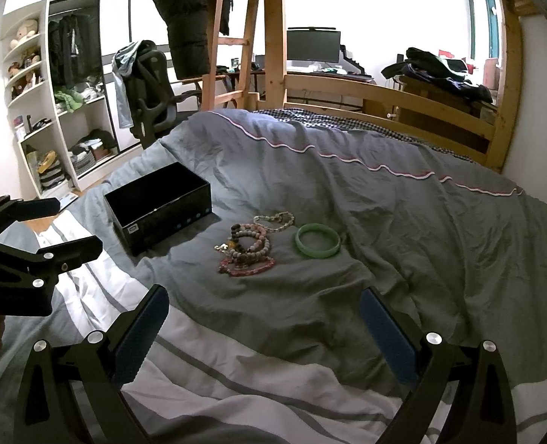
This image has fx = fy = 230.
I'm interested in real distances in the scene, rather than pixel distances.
point (x=287, y=220) → point (x=330, y=180) length: 13 cm.
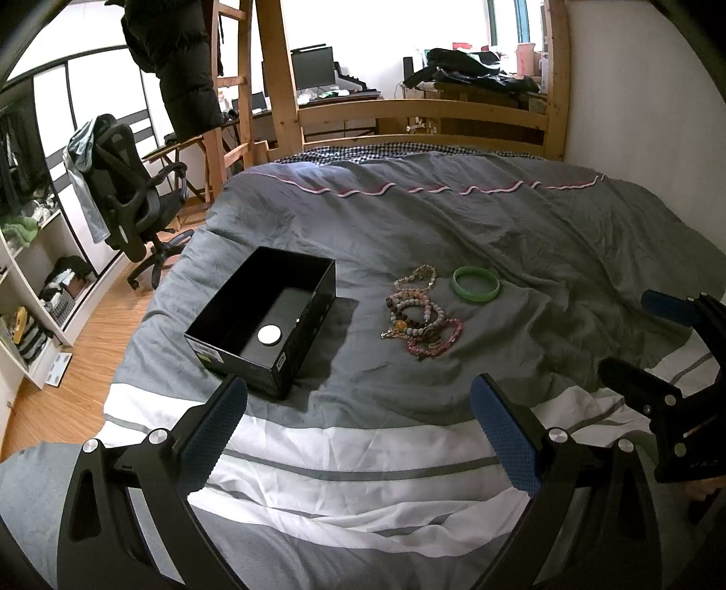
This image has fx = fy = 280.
point (x=346, y=345) → point (x=225, y=257) length: 24 cm.
